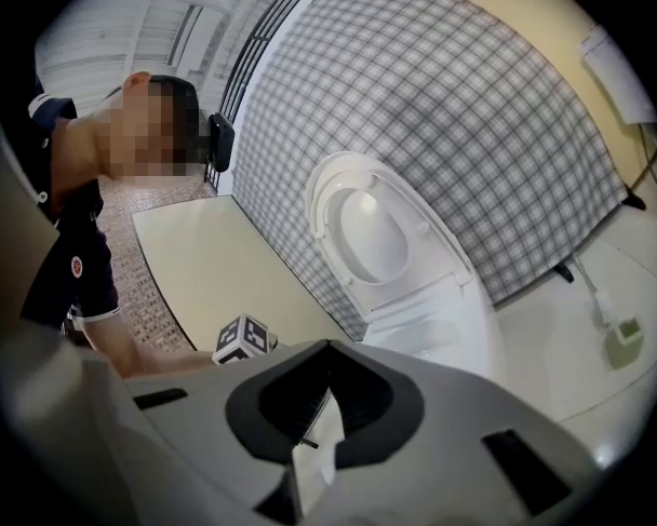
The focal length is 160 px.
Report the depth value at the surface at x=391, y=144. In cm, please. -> Its depth is about 50.7cm.
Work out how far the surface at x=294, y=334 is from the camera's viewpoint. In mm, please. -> I'd say 1044mm.
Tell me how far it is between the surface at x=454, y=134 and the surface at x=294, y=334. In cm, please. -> It's about 130.8cm.
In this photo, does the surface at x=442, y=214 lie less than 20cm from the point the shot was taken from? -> No
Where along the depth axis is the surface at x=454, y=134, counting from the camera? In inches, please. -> Close to 15.2in.
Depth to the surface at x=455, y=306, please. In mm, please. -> I'd estimate 313mm.
